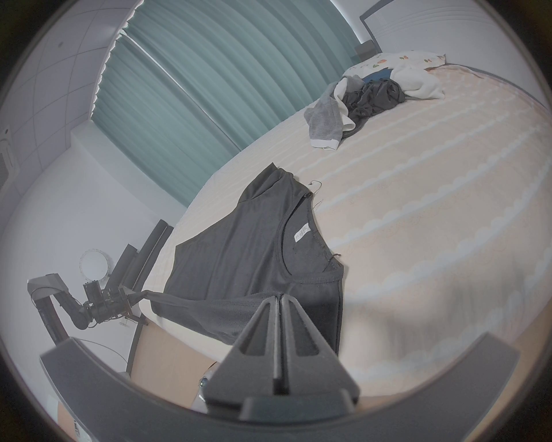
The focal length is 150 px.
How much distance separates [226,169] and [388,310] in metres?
1.263

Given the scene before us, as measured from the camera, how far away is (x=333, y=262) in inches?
6.55

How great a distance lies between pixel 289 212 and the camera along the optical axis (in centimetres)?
28.2

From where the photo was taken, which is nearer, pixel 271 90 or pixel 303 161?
pixel 303 161

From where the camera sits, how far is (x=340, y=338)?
0.114m

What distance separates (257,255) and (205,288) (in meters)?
0.162

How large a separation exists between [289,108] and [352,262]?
167.2cm

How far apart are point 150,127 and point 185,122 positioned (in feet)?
1.902

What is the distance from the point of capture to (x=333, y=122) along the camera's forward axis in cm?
32.8

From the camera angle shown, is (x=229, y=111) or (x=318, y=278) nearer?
(x=318, y=278)

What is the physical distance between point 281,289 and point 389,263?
13.6 cm

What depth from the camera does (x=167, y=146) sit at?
5.386ft

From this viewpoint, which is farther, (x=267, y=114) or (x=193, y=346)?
(x=267, y=114)

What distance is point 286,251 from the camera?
0.774 feet

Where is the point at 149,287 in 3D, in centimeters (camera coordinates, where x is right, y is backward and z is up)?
(-70.1, -62.9, -37.0)

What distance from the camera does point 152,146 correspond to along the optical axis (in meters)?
1.608

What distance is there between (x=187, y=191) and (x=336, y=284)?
8.844ft

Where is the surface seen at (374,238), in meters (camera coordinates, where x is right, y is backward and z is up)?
(0.118, -0.157, -0.021)

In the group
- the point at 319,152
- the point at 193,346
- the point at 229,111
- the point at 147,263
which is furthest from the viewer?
the point at 147,263

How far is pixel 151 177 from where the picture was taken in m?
2.002

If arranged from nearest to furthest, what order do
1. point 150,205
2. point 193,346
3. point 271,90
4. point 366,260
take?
point 366,260 < point 193,346 < point 271,90 < point 150,205

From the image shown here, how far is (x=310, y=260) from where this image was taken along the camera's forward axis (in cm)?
19.4

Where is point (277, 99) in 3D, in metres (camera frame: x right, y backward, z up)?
(0.012, -1.250, 1.226)
